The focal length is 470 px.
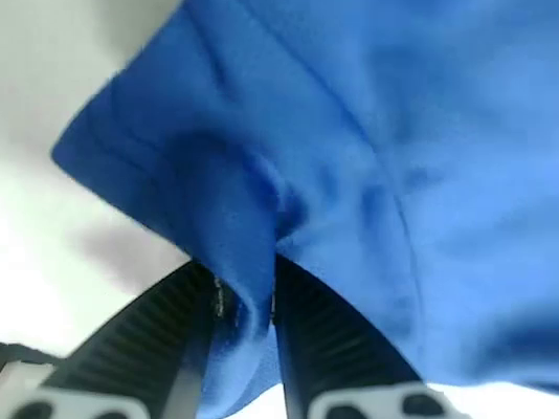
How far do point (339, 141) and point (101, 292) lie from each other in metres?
0.102

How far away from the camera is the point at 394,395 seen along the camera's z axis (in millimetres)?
79

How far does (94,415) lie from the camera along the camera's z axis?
0.073 m

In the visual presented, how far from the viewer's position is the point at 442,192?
114 mm

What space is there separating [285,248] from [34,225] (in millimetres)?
78

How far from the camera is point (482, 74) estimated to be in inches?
3.73

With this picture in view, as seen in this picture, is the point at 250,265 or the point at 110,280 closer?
the point at 250,265

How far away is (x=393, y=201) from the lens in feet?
0.388

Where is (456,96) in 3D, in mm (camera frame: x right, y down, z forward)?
(37, -23, 98)

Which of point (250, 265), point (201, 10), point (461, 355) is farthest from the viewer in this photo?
point (461, 355)

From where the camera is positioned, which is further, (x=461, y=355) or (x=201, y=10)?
(x=461, y=355)

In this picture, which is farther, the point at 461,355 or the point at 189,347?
the point at 461,355

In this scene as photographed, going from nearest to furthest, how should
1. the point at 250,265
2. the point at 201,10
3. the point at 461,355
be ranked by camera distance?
the point at 201,10 < the point at 250,265 < the point at 461,355

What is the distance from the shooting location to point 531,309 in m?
0.137

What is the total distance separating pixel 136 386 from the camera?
8.4 cm

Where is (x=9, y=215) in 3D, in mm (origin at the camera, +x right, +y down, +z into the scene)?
(-82, 2, 142)

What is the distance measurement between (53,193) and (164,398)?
78 mm

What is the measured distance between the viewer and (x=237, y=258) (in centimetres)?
11.6

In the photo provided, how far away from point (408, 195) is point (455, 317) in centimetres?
4.9

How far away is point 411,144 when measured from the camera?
10.6cm

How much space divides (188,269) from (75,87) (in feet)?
0.168

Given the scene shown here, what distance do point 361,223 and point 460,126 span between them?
3.5 centimetres

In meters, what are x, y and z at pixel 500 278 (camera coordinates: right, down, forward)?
(0.060, 0.019, 0.130)
